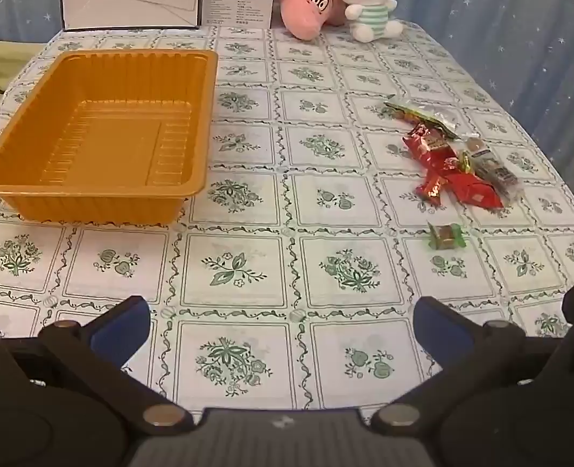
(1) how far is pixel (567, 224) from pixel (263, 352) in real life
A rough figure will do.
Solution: Best guess: 0.42 meters.
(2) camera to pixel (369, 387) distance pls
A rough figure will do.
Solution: Looks like 0.28 meters.
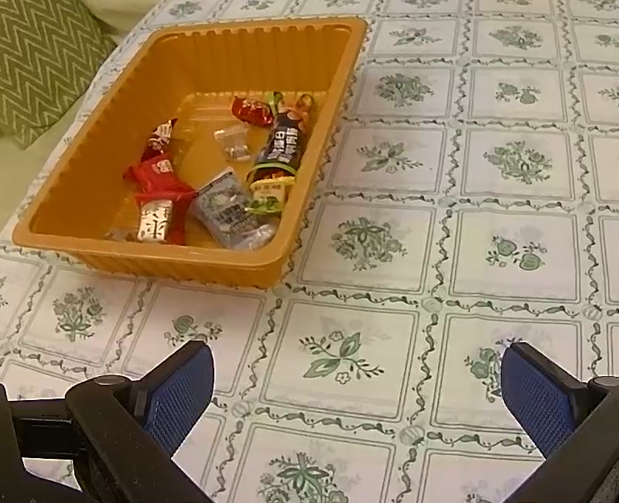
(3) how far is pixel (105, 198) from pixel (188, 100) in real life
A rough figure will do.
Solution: Best guess: 0.15 meters.
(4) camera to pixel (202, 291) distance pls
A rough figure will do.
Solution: Looks like 0.40 meters.
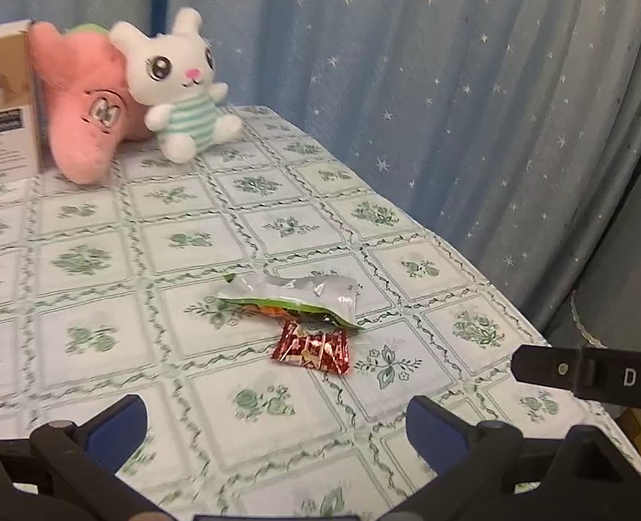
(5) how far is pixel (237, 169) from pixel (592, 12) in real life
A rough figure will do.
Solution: Best guess: 0.93 meters.
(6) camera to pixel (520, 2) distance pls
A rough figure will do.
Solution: Looks like 0.74 meters.
